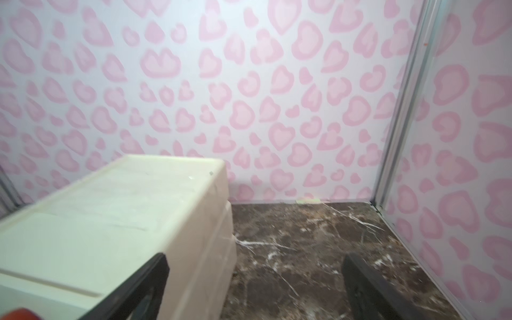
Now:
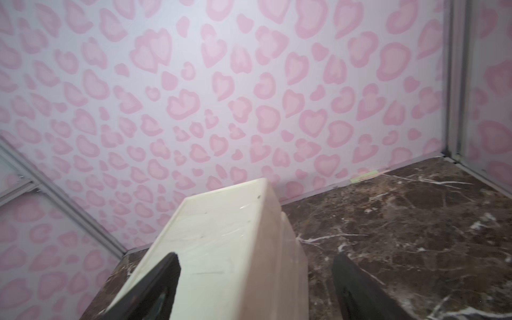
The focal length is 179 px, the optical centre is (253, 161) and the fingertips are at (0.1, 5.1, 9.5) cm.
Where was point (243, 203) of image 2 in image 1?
[192, 174]
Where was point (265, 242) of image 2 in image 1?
[203, 217]
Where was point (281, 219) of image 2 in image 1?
[225, 207]
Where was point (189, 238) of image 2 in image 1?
[118, 191]
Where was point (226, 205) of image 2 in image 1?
[170, 172]
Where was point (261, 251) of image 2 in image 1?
[197, 222]
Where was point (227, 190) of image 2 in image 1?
[179, 160]
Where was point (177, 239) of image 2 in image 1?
[103, 189]
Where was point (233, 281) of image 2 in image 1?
[156, 239]
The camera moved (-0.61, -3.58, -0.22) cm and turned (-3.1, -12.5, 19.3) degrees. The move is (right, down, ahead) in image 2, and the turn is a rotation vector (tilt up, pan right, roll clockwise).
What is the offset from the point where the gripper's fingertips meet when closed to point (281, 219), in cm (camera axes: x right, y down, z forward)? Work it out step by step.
Match in image 1: (225, 207)
Lens distortion: small, but non-square pixels can throw off triangulation
Depth ≈ 30.2 cm
Right of the camera ≈ 4.6 cm
Down from the camera ≈ 9.0 cm
Offset = (right, down, depth) − fingertips = (4.6, 9.0, 30.2) − (0.1, 5.1, 9.5) = (4.5, 3.9, 20.7) cm
Would the fingertips close on that exact spot? no
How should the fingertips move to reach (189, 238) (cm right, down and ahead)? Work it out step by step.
Match in image 1: (118, 191)
Lens distortion: small, but non-square pixels can throw off triangulation
Depth ≈ 26.0 cm
Right of the camera ≈ -9.3 cm
Down from the camera ≈ 10.4 cm
Offset = (right, down, depth) − fingertips = (-9.3, 10.4, 26.0) − (0.1, 5.1, 9.5) = (-9.4, 5.3, 16.5) cm
Would the fingertips close on that exact spot? no
